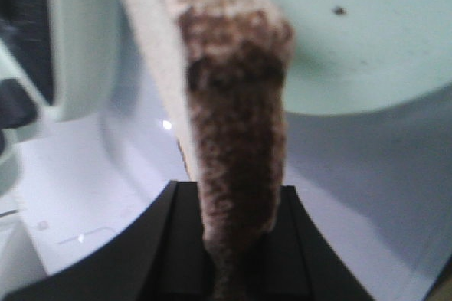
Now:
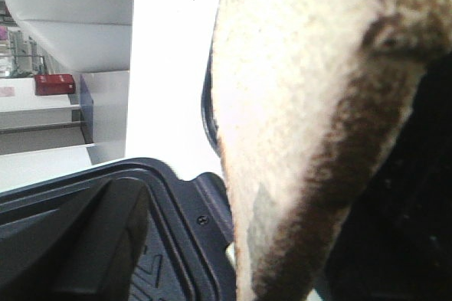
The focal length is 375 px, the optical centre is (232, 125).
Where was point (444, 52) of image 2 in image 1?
on the gripper
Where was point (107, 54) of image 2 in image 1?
out of view
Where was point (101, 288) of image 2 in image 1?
out of view
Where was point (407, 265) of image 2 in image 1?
out of view
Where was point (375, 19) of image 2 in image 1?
moved
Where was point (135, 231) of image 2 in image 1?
on the gripper
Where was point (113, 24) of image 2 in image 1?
out of view
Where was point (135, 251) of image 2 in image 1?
on the gripper
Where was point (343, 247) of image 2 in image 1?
out of view
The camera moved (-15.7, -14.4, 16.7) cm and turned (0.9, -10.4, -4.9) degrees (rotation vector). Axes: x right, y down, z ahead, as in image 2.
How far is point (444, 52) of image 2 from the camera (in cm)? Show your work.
Match in image 1: it moves with the camera, so can't triangulate
Estimated depth ≈ 5.6 cm
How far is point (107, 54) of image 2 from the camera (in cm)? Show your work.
Match in image 1: out of view, so can't triangulate
Estimated depth ≈ 106.5 cm
